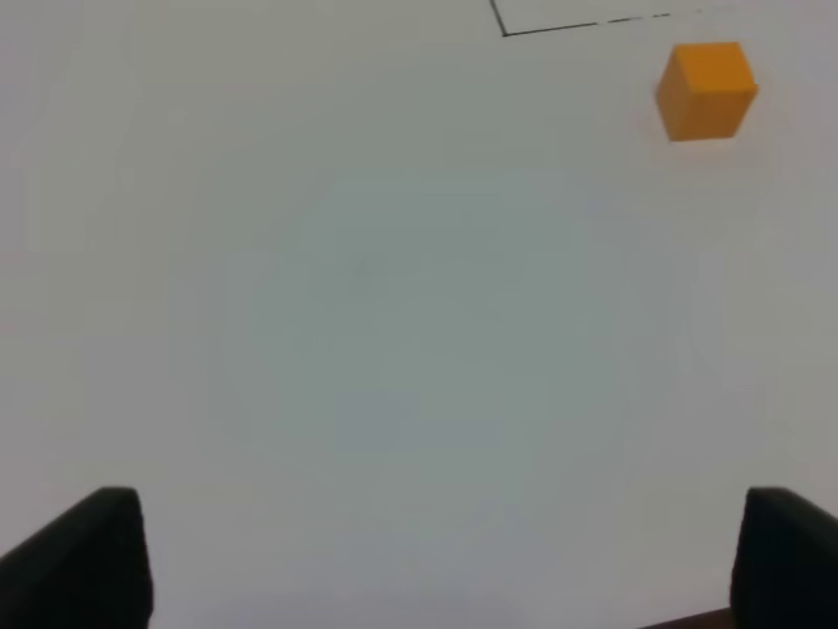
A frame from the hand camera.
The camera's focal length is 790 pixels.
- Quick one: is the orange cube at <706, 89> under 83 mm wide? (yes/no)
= Yes
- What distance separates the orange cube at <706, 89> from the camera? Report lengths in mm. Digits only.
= 426
